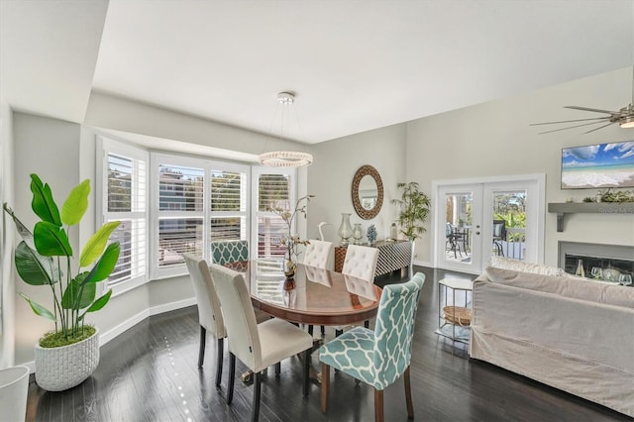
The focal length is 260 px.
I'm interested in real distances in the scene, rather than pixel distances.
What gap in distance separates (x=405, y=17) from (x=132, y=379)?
11.1ft

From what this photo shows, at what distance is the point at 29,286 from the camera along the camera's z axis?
2.30 meters

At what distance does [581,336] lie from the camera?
1.97 metres

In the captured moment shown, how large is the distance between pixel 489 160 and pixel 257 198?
4.88 meters

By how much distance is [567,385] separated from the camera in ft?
6.69

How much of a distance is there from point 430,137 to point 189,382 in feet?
21.6

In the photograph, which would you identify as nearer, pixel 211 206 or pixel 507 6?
pixel 507 6

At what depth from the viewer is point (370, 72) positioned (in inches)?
86.2

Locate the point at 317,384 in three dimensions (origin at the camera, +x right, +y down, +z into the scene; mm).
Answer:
(4, 1439, 2156)

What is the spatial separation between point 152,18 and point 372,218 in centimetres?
507

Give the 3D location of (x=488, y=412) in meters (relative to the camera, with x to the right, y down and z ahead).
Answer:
(1.24, 1.46, 1.88)

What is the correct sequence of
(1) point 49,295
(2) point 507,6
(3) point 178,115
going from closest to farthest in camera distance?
(2) point 507,6 < (1) point 49,295 < (3) point 178,115

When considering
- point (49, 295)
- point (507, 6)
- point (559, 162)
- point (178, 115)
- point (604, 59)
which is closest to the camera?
point (507, 6)

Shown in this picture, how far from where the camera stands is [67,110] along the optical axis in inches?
86.7

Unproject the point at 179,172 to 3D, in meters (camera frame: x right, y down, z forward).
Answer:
(-1.95, -0.54, 3.71)

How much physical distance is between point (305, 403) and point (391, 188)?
5309 millimetres

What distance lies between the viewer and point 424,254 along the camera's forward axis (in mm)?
6582

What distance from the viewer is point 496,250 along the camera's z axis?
18.0ft

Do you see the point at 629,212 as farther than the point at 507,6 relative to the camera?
Yes

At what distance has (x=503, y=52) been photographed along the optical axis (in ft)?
6.19

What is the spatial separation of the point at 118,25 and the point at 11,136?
58.8 inches

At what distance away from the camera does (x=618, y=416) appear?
6.07 ft

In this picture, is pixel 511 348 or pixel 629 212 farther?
pixel 629 212
